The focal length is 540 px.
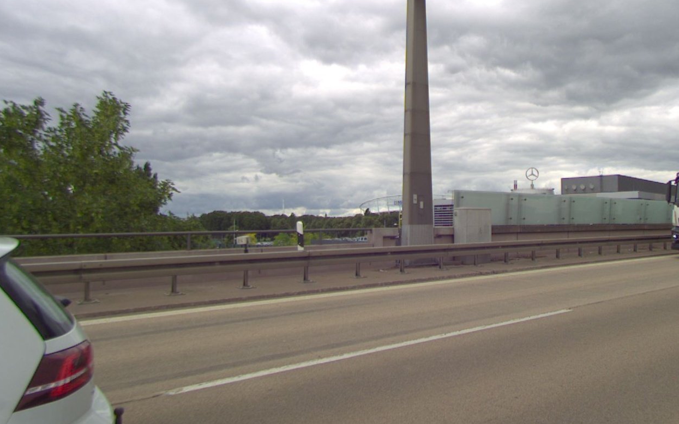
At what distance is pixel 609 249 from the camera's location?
19004mm

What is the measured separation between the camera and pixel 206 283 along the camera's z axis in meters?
10.7

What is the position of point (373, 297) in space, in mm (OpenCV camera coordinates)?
(607, 1434, 9450)

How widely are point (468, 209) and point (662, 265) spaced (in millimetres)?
5627

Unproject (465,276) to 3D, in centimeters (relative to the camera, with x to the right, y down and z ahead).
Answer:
(291, 142, 1224)

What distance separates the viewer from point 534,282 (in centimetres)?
1116

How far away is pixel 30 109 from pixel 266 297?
19.3 feet

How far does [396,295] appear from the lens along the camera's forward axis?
31.3ft

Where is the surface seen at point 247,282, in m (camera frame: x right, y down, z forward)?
(-1.77, 1.32, 10.90)

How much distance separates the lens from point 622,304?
835 cm

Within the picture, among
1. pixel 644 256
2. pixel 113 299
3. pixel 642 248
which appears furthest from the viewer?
pixel 642 248

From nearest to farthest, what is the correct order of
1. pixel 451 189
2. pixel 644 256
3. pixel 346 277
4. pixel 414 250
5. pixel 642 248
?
pixel 346 277 → pixel 414 250 → pixel 451 189 → pixel 644 256 → pixel 642 248

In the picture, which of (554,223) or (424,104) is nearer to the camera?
(424,104)

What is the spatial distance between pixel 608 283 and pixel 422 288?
161 inches

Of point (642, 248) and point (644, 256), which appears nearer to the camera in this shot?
point (644, 256)

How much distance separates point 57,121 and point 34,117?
34.8 inches

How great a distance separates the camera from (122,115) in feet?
41.5

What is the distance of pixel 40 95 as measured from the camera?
1105cm

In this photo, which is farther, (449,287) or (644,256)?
(644,256)

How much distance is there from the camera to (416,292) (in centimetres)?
982

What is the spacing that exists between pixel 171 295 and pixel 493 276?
6.86 m

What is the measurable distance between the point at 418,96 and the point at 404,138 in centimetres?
114

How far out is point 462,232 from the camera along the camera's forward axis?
14.8m
